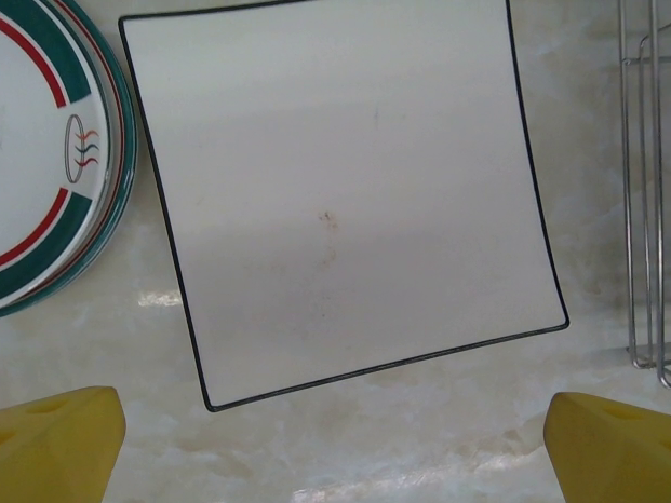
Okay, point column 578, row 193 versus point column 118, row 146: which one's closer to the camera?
point column 118, row 146
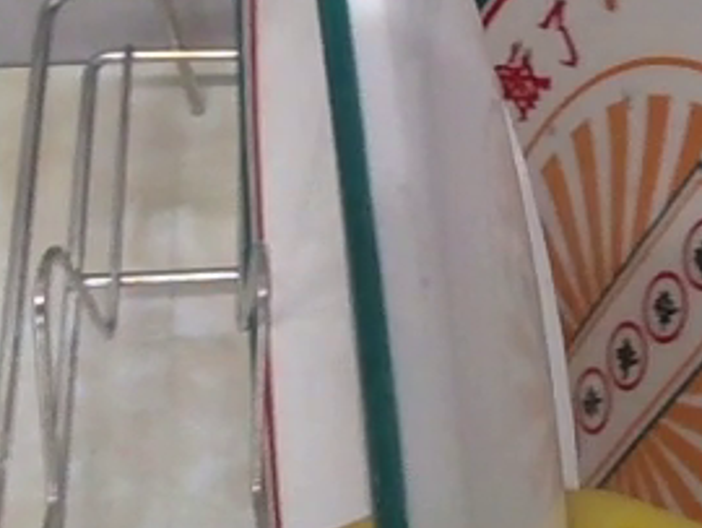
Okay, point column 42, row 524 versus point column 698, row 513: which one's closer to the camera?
point column 698, row 513
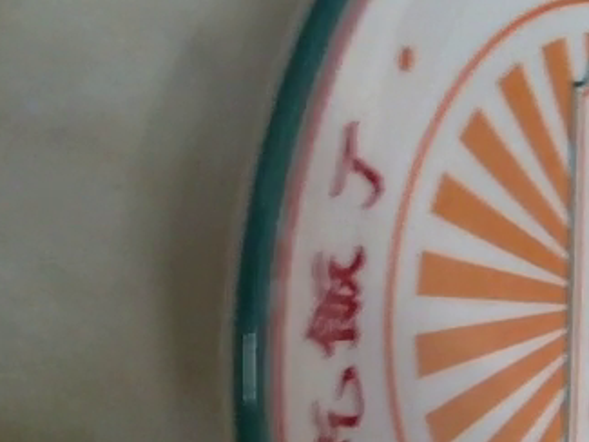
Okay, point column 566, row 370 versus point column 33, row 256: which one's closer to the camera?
point column 33, row 256
